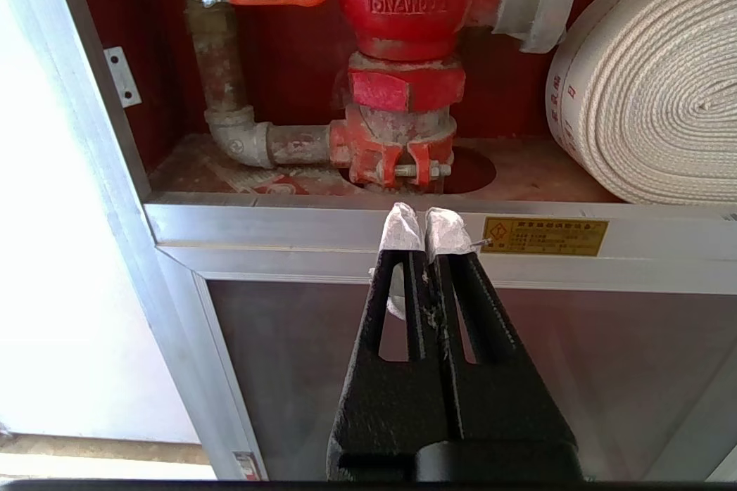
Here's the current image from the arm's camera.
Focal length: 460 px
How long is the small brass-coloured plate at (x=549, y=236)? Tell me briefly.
Along its longest axis, the small brass-coloured plate at (x=549, y=236) measures 9.2 cm.
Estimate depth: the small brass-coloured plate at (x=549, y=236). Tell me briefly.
From the lens, the small brass-coloured plate at (x=549, y=236) is about 35.3 cm away.
